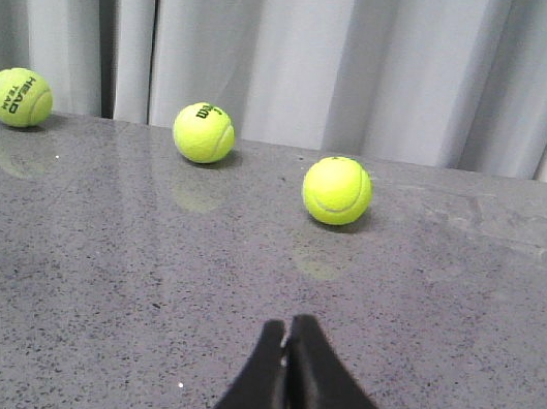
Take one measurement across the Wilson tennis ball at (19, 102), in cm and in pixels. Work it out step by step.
Actual size ≈ 6.4 cm
Opposite edges: (19, 68), (19, 126)
Apparent size = 126 - 68 = 58 px
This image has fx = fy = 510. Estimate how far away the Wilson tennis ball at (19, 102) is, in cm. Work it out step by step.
Depth = focal length * actual size / apparent size = 510 * 6.4 / 58 = 56.3 cm
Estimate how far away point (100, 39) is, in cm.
64.3
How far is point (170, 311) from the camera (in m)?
0.354
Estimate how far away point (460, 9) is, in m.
0.605
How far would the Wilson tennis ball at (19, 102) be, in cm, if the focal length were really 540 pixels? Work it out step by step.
Depth = focal length * actual size / apparent size = 540 * 6.4 / 58 = 59.6 cm
